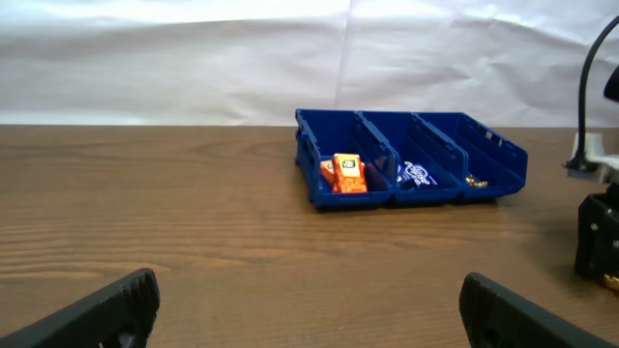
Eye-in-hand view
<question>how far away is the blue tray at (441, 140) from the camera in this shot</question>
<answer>44.1 centimeters</answer>
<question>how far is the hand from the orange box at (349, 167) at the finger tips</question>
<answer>32.5 centimeters</answer>
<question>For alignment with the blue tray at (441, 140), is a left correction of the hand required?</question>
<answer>No</answer>
